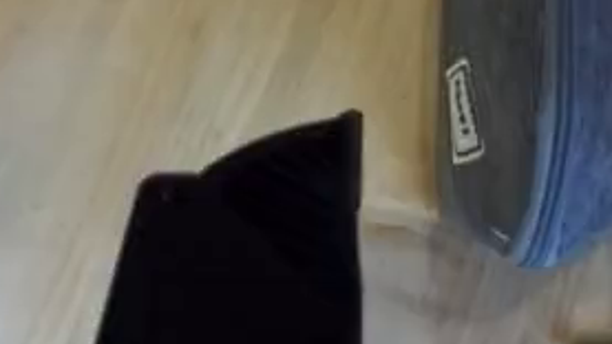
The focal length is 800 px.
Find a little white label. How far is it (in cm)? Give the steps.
Position in the image: (467, 144)
Opposite edges: (461, 60), (467, 161)
Apparent size = sqrt((467 - 461)^2 + (161 - 60)^2) = 101 px
Real size ≈ 3.9 cm
Distance = focal length * real size / apparent size = 800 * 3.9 / 101 = 30.9 cm
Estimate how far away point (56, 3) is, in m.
0.372
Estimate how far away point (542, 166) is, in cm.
25.6
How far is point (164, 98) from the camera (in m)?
0.356
